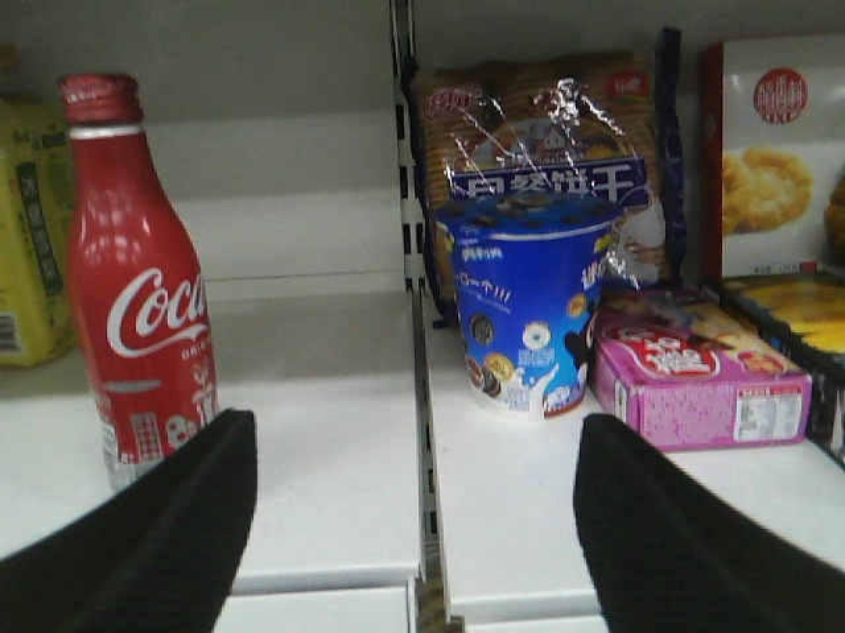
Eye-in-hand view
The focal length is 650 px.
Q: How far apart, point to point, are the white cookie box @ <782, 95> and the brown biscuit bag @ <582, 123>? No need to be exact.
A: 14 centimeters
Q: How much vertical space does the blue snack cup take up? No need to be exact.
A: 11 centimeters
